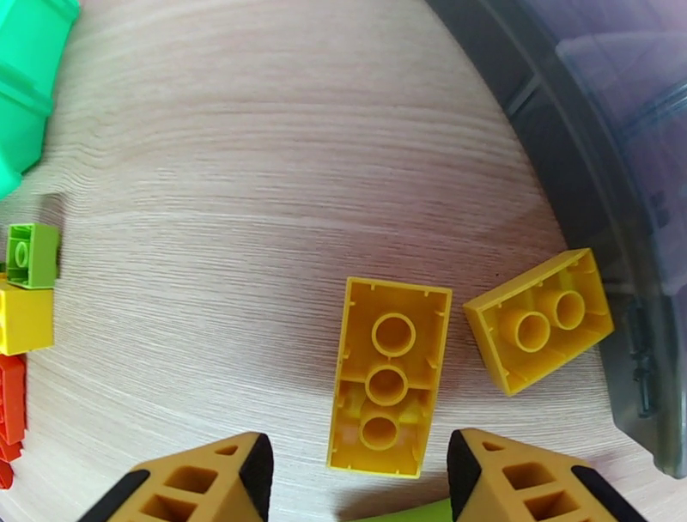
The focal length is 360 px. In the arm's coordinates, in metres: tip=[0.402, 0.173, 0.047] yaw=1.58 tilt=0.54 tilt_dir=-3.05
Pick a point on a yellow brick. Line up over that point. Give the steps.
Yellow brick: at (391, 378)
Spot straight below the gripper: (364, 428)
Error right in the image ≈ 0.008 m
Error up in the image ≈ 0.016 m
Image right, in the arm's axes = (cos(yaw), sin(yaw)) = (cos(1.58), sin(1.58)) = (-0.009, 1.000)
Image up, in the arm's axes = (-sin(yaw), cos(yaw)) = (-1.000, -0.009)
Move = error right × image right + error up × image up = 0.008 × (-0.009, 1.000) + 0.016 × (-1.000, -0.009) = (-0.016, 0.008) m
Target = tip + move = (0.402, 0.173) + (-0.016, 0.008) = (0.386, 0.181) m
Length of the move = √((-0.016)² + 0.008²) = 0.018 m
Lined up to begin with (within 0.02 m)? 0.018 < 0.02, so yes
